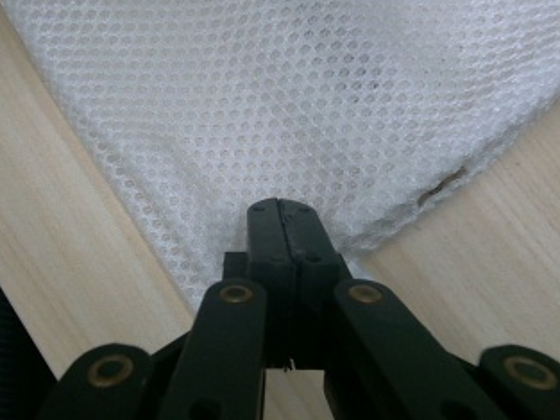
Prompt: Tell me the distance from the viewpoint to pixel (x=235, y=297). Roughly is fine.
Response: I'd estimate 0.06 m.

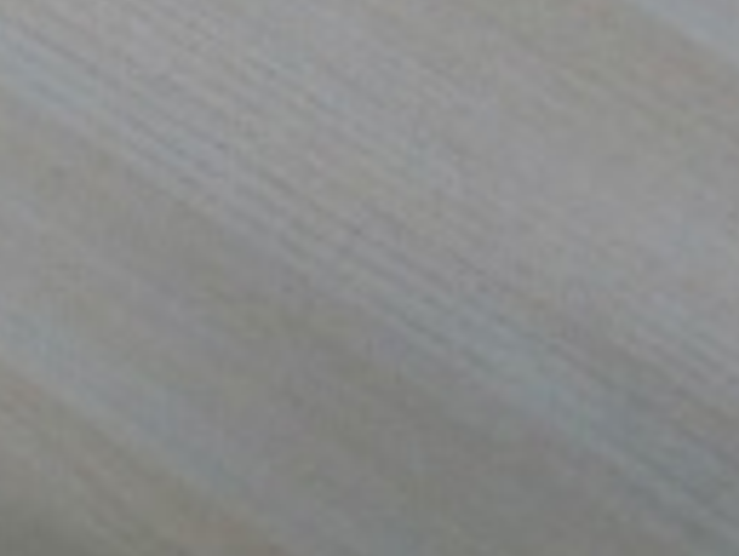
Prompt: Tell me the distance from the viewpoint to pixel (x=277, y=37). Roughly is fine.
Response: I'd estimate 0.16 m.

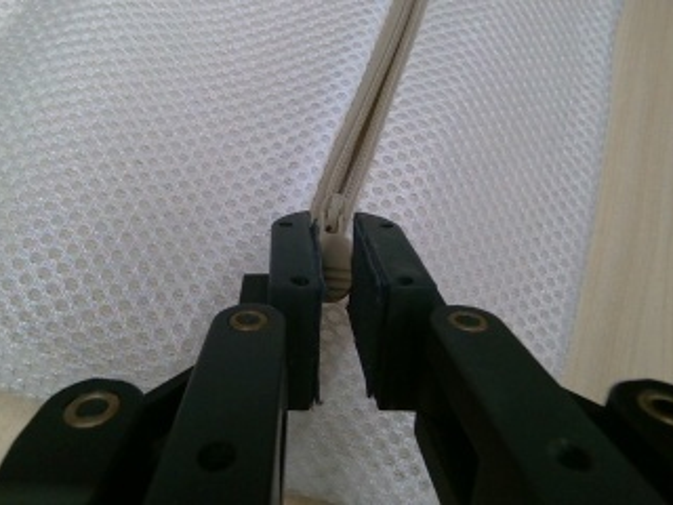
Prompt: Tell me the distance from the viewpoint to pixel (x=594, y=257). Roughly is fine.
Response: I'd estimate 0.15 m.

